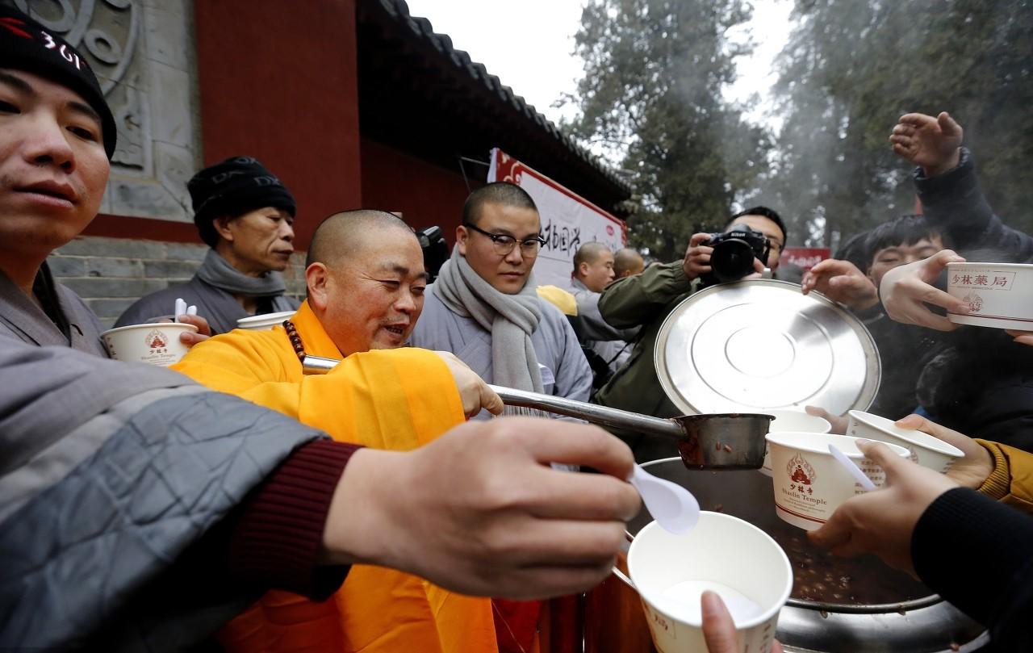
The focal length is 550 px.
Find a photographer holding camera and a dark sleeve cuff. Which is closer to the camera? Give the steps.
Photographer holding camera: at (662, 298), depth ≈ 128.6 cm
Dark sleeve cuff: at (290, 523), depth ≈ 39.5 cm
Depths: 39.5 < 128.6
Closer to the camera: dark sleeve cuff
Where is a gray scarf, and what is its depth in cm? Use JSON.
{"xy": [496, 320], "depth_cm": 131.3}
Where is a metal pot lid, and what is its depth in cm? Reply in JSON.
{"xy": [766, 351], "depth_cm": 102.7}
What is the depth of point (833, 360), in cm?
99.3
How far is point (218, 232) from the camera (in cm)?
131.8
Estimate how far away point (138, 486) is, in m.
0.38
